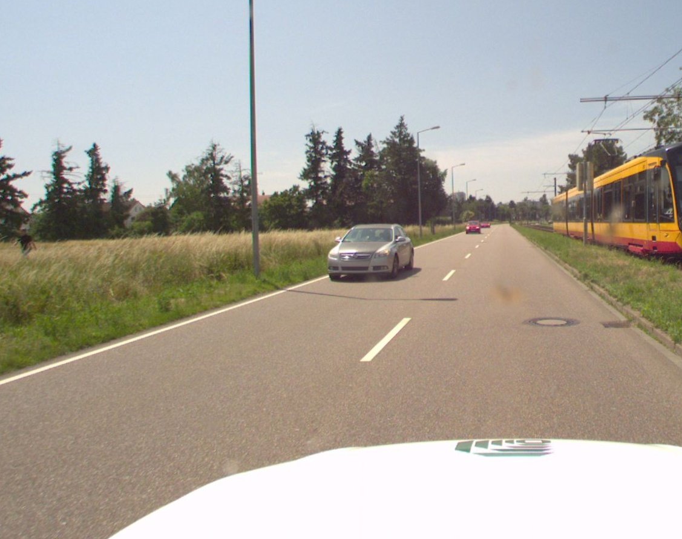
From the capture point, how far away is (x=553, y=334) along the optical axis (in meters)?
7.56

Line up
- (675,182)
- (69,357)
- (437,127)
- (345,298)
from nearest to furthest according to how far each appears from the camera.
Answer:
(69,357) < (345,298) < (675,182) < (437,127)

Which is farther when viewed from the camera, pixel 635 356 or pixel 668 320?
pixel 668 320

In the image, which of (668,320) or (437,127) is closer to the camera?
(668,320)

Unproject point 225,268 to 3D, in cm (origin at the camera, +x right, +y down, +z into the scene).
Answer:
(-278, -7, 1676)

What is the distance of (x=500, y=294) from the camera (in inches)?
470

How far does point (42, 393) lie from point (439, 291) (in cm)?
816

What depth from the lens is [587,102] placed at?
2715 cm

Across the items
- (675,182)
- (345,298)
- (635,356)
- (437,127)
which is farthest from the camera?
(437,127)

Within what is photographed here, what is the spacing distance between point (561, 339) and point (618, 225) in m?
14.8

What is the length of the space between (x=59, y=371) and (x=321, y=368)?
281cm

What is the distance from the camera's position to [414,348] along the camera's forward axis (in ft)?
24.1

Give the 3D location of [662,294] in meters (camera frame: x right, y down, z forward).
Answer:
(4.95, 0.45, 8.27)

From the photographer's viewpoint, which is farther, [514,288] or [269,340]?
[514,288]

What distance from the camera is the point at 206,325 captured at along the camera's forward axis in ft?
33.1

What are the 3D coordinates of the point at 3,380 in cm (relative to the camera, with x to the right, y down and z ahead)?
(-327, 108, 723)

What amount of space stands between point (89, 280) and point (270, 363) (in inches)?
277

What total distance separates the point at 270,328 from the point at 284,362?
2.33 meters

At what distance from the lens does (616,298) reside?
954 cm

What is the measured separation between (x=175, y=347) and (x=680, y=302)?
688 centimetres

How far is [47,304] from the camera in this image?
415 inches

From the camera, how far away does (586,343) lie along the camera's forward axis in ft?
22.3

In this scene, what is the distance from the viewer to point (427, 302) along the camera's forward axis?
11.4 meters
